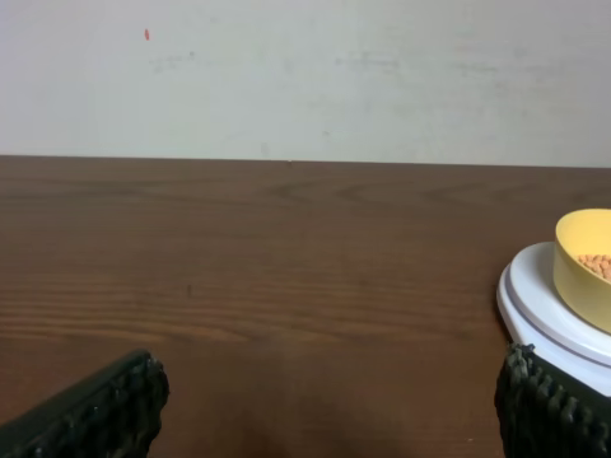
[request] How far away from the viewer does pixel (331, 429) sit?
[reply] It's about 25.9 cm away.
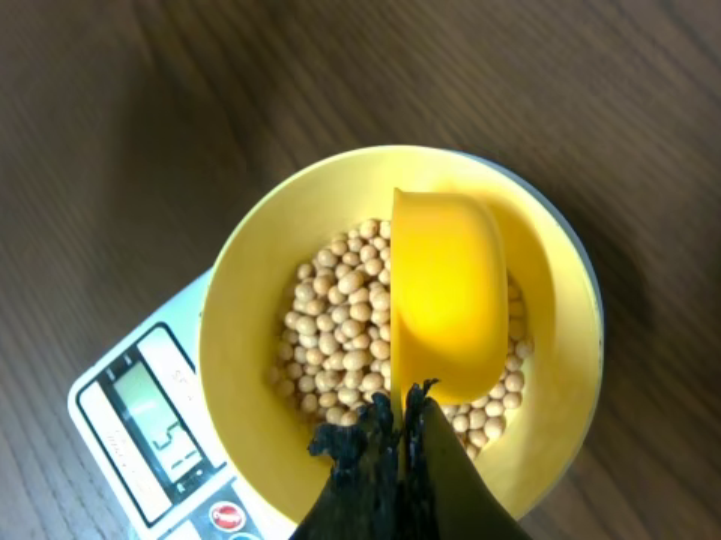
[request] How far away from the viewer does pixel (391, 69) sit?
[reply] It's about 25.9 cm away.
